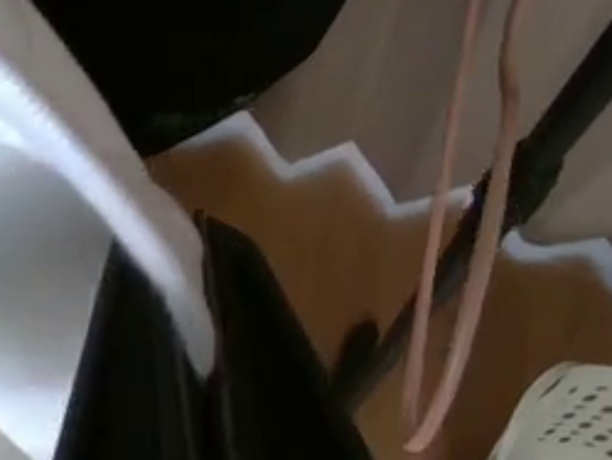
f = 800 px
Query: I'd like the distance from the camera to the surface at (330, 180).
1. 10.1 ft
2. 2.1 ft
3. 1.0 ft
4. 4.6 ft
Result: 4
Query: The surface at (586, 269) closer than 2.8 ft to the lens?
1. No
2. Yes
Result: 1
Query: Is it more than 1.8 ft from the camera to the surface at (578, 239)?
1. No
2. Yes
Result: 2
